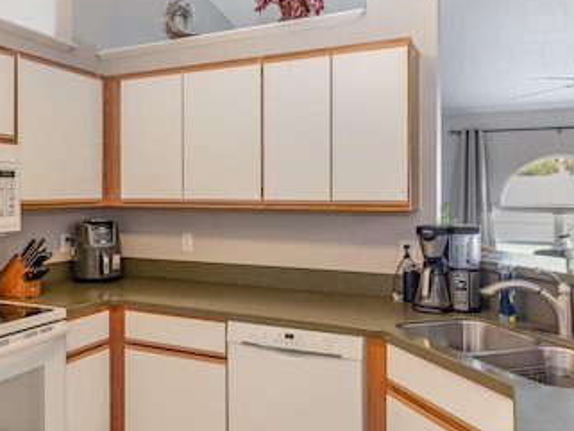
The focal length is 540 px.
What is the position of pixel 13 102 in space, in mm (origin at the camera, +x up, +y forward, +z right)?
(518, 2336, -1263)

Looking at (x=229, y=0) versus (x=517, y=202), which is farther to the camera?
(x=517, y=202)

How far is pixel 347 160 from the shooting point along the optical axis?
243 centimetres

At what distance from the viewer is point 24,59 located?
7.88 feet

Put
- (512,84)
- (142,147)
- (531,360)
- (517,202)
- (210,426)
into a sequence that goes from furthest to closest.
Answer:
1. (517,202)
2. (512,84)
3. (142,147)
4. (210,426)
5. (531,360)

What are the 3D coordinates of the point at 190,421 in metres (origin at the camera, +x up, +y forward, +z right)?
(-0.91, 2.38, -0.44)

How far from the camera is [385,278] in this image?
2674mm

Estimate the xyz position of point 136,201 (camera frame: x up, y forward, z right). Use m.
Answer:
(0.08, 2.84, -0.82)

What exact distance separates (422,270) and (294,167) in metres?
0.72

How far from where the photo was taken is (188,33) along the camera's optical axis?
9.93 feet

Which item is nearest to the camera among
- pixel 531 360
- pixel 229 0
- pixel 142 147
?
pixel 531 360

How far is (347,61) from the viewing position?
7.89 ft

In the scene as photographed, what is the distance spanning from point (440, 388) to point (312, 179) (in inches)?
42.3

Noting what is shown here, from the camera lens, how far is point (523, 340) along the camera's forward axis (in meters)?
2.08

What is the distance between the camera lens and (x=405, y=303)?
252 centimetres

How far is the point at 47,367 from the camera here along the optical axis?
210 cm

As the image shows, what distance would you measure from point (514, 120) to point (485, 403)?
627cm

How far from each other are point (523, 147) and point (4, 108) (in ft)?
21.0

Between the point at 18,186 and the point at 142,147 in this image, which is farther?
the point at 142,147

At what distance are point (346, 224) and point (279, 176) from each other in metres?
0.44

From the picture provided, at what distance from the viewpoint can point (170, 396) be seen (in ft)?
7.87

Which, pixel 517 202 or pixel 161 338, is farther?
pixel 517 202

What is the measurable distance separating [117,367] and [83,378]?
0.19 meters
